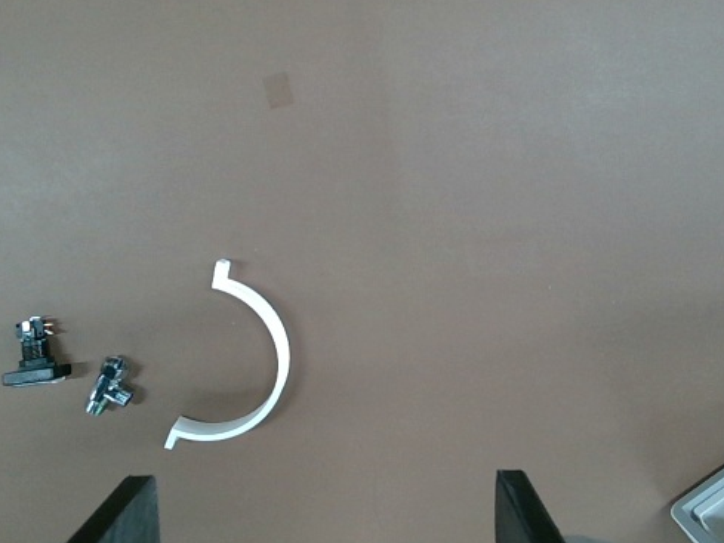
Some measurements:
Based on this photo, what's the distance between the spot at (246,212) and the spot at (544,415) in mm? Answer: 351
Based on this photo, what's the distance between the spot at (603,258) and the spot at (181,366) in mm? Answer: 422
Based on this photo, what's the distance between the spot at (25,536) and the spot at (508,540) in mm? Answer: 643
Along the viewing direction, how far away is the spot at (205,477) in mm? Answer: 586
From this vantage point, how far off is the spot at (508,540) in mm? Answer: 136
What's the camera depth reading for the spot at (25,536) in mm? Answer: 601
